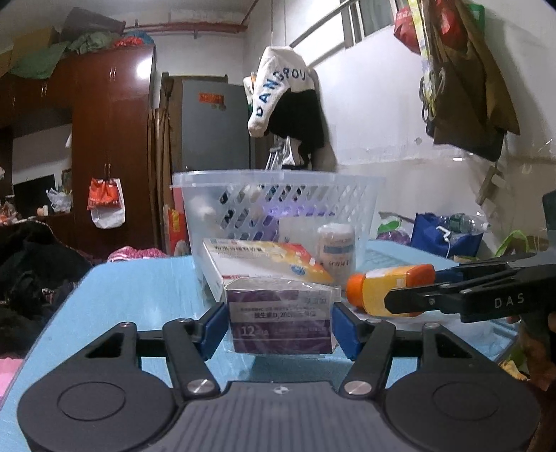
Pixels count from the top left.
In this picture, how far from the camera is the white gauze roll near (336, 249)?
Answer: About 0.9 feet
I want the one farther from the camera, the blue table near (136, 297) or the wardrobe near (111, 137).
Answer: The wardrobe
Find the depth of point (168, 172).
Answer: About 8.3 feet
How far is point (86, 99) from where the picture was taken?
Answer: About 5.8 feet
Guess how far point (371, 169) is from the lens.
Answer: About 3.9 feet
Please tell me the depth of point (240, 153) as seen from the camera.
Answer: About 9.1 feet
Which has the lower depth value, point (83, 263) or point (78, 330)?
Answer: Point (78, 330)
